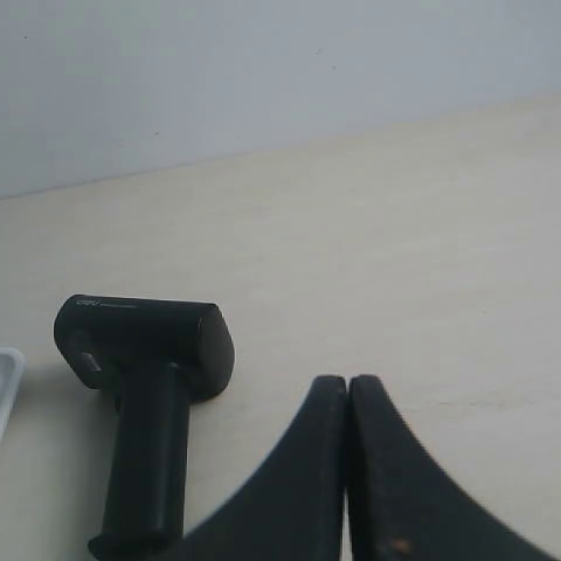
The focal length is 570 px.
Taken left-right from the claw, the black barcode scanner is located 0.105 m to the left.
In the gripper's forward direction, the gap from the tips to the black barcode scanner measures 0.195 m.
